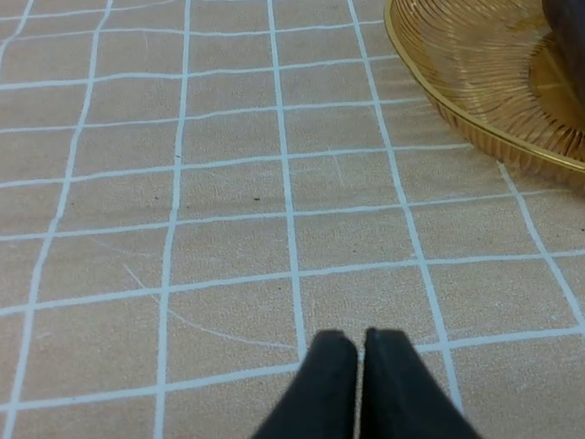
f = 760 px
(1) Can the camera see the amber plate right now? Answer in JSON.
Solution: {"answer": true}
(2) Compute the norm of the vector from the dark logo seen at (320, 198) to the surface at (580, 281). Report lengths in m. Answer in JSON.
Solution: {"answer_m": null}
